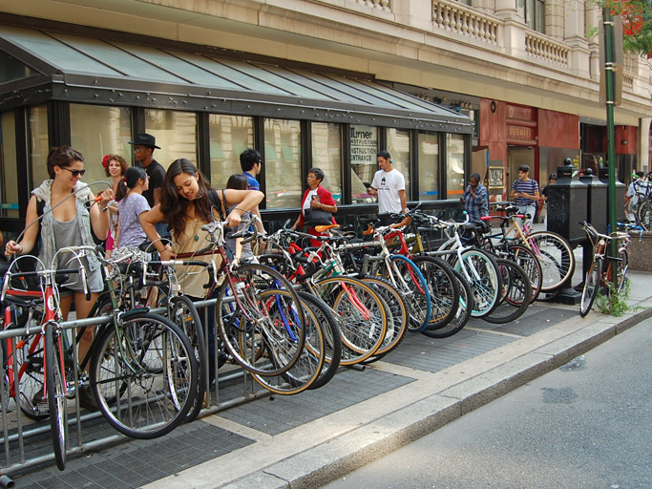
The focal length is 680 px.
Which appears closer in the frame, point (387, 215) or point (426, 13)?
point (387, 215)

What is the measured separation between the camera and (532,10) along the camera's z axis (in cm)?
2208

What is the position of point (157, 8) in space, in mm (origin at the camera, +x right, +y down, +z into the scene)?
(-2671, -3737, 10791)

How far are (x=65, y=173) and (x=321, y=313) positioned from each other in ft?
7.28

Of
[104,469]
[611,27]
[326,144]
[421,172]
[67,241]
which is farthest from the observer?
[421,172]

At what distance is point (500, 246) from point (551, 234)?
0.73 m

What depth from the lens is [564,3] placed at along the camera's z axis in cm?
2286

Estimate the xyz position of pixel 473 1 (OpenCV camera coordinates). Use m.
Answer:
(4.20, -6.89, 19.28)

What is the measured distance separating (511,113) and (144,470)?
62.6 feet

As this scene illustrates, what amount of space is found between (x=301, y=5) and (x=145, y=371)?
973 cm

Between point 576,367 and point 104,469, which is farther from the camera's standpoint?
point 576,367

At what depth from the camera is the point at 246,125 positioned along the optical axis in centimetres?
1115

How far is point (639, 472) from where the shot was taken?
413 cm

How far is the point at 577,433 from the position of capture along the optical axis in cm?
479

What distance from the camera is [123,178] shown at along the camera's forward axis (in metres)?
6.64

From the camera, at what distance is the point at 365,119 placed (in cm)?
1294

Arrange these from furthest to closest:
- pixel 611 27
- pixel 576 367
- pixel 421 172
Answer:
pixel 421 172 → pixel 611 27 → pixel 576 367

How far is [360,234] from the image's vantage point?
12432mm

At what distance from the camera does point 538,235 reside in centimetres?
876

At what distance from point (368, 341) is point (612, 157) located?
4673 mm

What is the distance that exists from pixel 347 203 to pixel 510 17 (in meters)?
9.32

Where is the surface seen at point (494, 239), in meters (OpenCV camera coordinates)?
(2.56, -0.08, 10.30)

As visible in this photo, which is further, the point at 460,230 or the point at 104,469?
the point at 460,230
